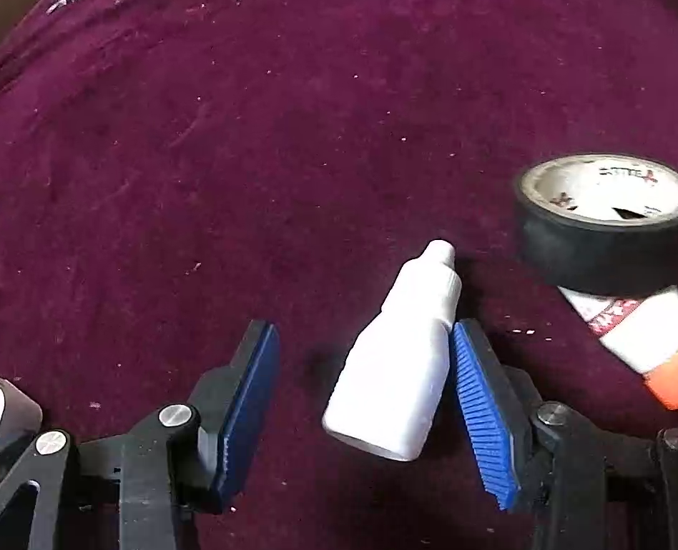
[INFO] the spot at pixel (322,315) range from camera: 14.5 cm.
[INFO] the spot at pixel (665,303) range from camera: 9.2 cm.
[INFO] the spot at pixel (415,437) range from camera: 10.1 cm.
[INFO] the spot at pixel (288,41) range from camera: 22.2 cm.
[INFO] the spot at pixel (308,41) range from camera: 21.7 cm.
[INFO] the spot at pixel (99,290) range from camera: 18.1 cm.
